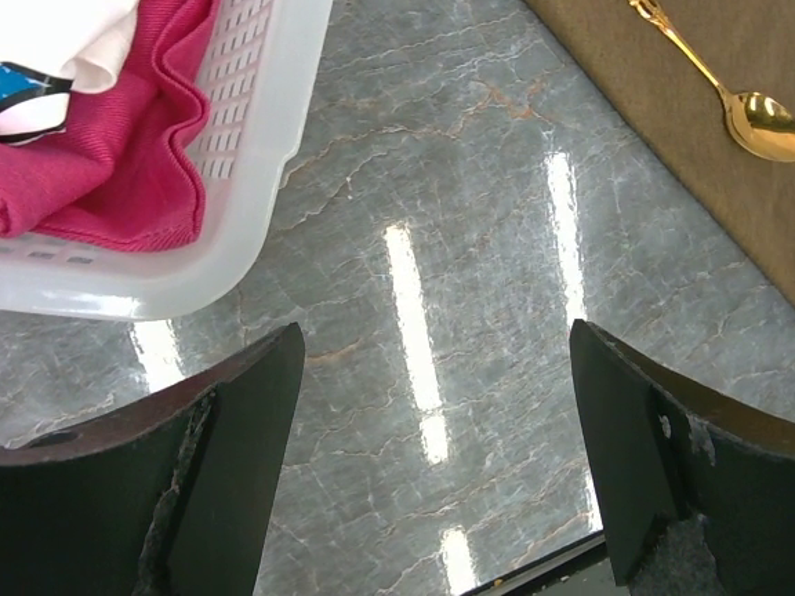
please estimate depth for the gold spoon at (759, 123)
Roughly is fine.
373 millimetres.

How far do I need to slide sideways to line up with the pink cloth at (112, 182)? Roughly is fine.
Left by 131 millimetres.

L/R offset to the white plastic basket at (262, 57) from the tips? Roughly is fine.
Left by 57 millimetres.

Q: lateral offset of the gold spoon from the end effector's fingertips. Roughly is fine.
Right by 225 millimetres.

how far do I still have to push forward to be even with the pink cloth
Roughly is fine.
83 millimetres.

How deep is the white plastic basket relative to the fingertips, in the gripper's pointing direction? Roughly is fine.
85 millimetres.

